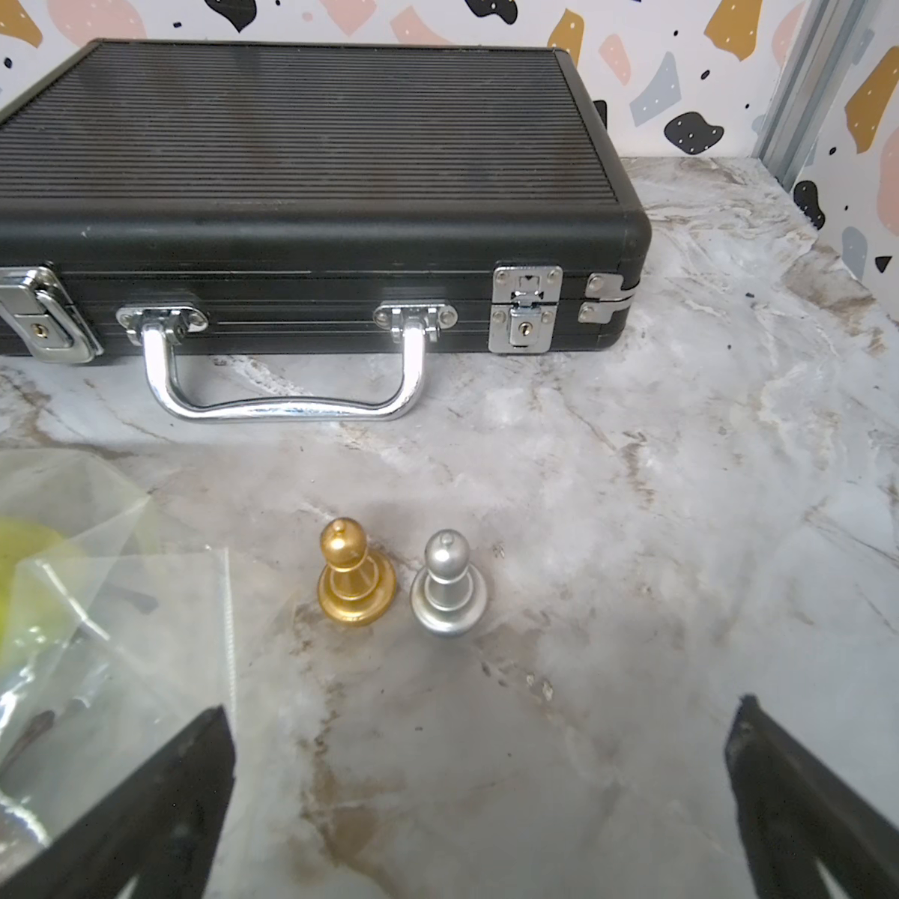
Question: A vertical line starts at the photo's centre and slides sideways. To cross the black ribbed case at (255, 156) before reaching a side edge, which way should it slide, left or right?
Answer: left

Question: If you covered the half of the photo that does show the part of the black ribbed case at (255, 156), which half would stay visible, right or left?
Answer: right

